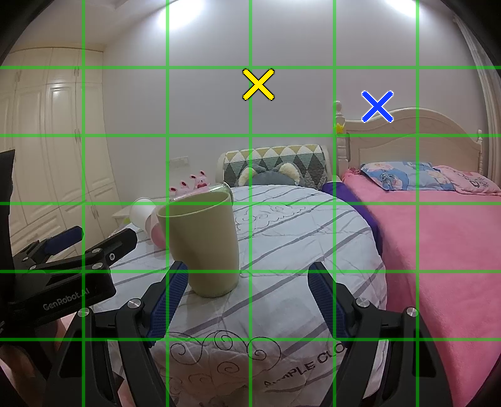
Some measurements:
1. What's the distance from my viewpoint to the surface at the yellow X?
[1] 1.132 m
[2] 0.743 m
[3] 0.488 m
[1]
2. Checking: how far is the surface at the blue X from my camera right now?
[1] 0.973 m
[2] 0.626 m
[1]
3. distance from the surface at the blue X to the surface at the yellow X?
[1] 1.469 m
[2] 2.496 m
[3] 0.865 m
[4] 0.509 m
[3]
